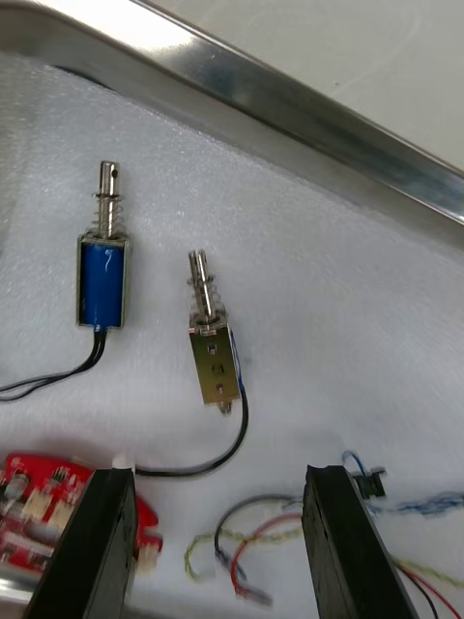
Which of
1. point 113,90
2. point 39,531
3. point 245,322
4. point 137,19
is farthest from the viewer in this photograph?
point 39,531

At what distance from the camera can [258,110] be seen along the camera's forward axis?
93 mm

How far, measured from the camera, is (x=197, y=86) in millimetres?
91

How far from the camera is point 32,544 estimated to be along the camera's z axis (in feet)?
0.553

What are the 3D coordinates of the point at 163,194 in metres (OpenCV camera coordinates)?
(-0.019, -0.034, 0.124)

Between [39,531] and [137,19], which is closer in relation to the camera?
[137,19]

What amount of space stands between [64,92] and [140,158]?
2.8cm

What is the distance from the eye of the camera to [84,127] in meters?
0.115

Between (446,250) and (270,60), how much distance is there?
89 mm

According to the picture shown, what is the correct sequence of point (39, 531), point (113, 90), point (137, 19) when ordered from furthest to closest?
point (39, 531)
point (113, 90)
point (137, 19)

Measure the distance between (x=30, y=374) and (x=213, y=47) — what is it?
0.124 meters

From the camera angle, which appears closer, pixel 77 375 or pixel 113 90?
pixel 113 90

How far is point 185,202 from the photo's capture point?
125 mm

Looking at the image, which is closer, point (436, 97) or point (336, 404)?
point (436, 97)

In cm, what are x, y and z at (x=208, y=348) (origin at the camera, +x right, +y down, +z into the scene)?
(-0.5, 1.6, 12.7)

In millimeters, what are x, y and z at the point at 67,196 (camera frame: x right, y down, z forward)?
(-50, -33, 121)

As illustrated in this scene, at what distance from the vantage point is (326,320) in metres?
0.143

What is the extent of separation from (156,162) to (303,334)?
8.1 centimetres

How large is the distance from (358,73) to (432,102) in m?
0.027

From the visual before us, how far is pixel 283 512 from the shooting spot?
177 millimetres

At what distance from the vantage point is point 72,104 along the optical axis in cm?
11.2

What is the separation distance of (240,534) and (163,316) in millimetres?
118

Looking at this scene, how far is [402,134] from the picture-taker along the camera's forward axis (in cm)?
12.6
